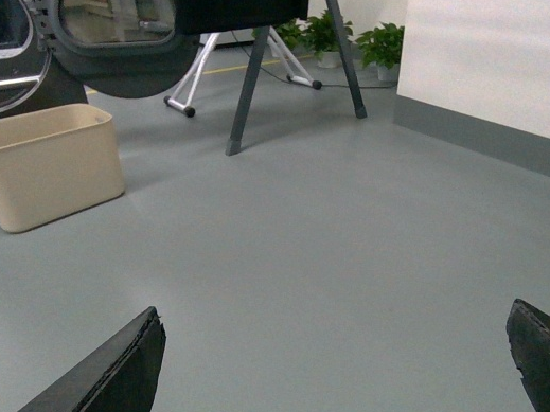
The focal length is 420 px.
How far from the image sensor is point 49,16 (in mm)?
1235

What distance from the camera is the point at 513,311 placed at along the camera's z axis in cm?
9.6

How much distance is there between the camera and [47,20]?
1.25 meters

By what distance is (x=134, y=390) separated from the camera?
8.4 centimetres

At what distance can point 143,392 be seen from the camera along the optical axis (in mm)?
89

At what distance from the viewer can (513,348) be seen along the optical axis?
96mm

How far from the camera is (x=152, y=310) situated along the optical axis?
0.330ft
